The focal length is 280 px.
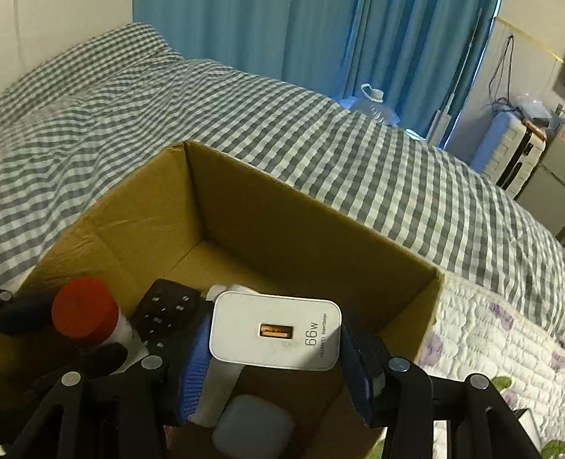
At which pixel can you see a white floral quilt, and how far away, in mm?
(507,340), 200 mm

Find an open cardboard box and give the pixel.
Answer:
(299, 198)

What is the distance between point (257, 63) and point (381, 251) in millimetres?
1299

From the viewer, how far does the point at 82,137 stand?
0.33 m

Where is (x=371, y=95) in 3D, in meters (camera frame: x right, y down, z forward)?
(0.455, -0.683, 1.282)

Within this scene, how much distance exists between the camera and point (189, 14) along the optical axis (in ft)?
2.51

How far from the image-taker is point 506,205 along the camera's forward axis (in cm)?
31.7

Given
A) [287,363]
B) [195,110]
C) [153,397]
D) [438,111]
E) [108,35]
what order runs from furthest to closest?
[438,111]
[108,35]
[195,110]
[287,363]
[153,397]

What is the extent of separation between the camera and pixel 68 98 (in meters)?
0.39

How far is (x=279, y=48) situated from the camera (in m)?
1.21

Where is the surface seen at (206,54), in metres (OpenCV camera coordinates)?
(-0.297, -0.700, 0.948)

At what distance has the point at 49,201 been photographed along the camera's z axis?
24.5cm

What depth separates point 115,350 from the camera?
109 millimetres

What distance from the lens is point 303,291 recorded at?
0.21 meters

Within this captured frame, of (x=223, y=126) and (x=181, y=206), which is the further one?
(x=223, y=126)

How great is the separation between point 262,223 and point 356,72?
209.8 cm

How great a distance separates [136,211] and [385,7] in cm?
209.9

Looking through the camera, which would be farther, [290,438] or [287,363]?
[290,438]

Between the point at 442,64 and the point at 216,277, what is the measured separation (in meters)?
2.02

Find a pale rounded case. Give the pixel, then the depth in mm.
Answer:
(253,430), 150 mm

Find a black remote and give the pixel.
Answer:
(166, 313)

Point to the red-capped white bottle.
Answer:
(85,310)
